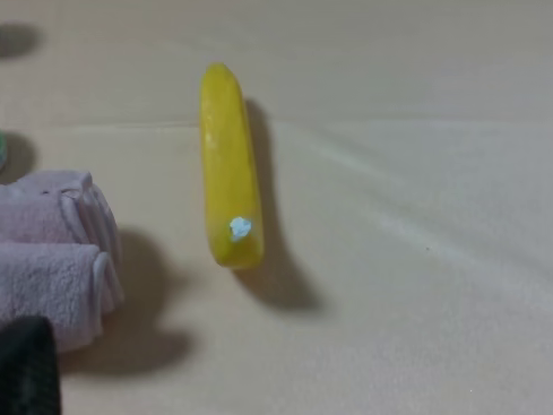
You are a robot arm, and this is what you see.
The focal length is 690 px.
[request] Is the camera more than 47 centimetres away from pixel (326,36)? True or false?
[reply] true
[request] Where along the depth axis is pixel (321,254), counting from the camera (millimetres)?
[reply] The depth of pixel (321,254) is 456 millimetres.
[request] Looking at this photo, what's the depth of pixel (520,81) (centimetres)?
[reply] Pixel (520,81) sits 56 centimetres from the camera.
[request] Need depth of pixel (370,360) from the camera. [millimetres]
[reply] The camera is separated from pixel (370,360) by 409 millimetres.
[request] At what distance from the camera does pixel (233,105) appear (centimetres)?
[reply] The depth of pixel (233,105) is 48 centimetres.
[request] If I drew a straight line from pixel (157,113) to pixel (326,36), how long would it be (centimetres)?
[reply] In the real scene, pixel (157,113) and pixel (326,36) are separated by 17 centimetres, point to point.
